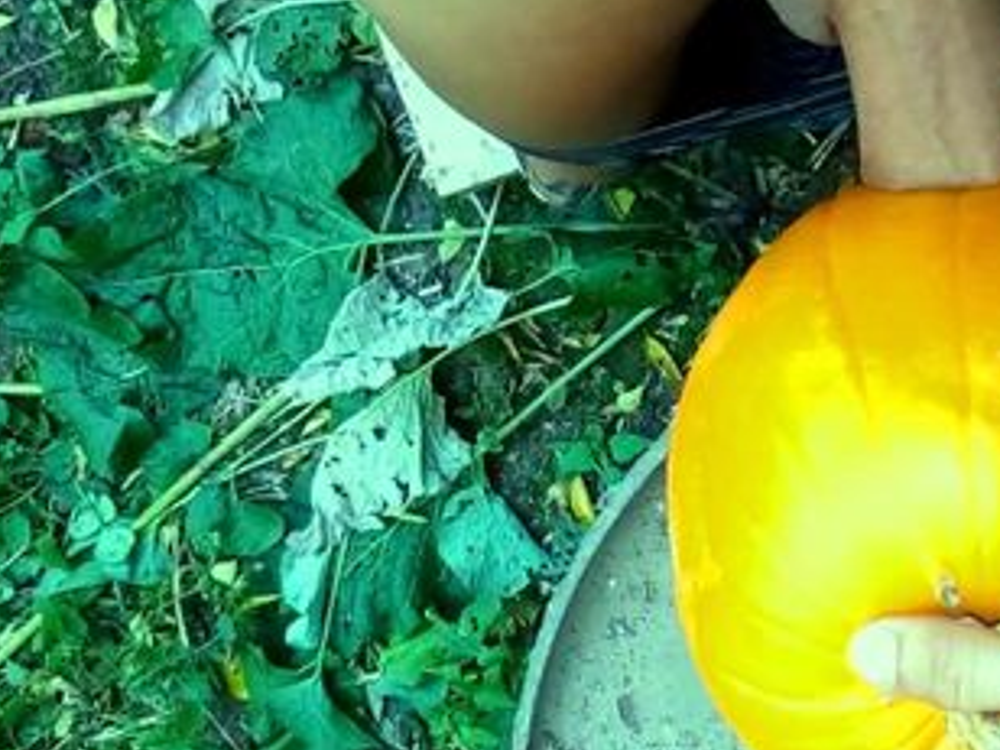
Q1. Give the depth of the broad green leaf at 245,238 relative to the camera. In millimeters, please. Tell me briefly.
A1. The broad green leaf at 245,238 sits 1527 millimeters from the camera.

